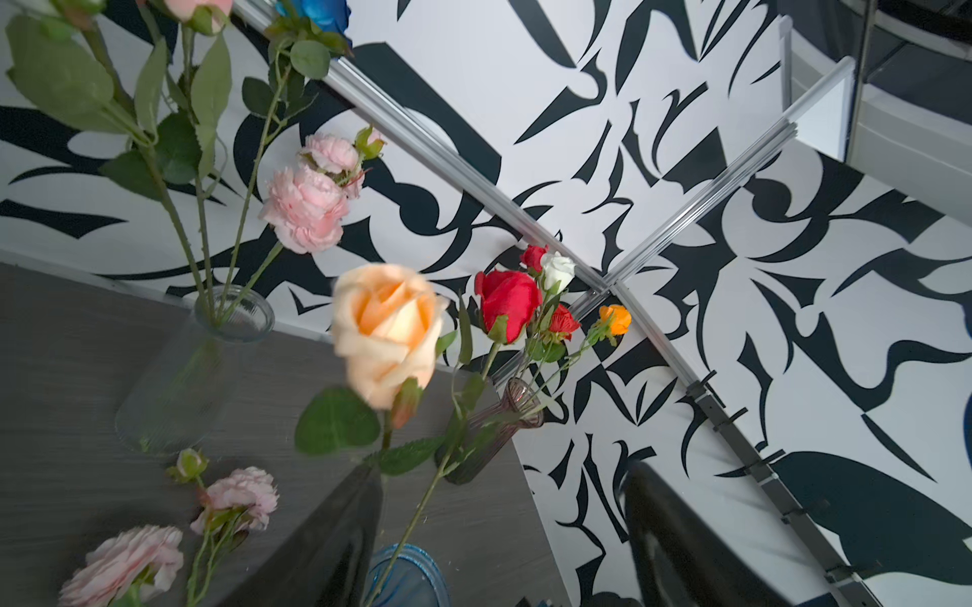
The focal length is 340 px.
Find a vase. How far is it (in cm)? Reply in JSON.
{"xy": [170, 409], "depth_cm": 36.0}
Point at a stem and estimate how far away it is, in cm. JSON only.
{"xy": [281, 81], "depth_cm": 31.7}
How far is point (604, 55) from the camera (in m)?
0.522
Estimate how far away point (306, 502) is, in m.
0.466
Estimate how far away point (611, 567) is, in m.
0.724
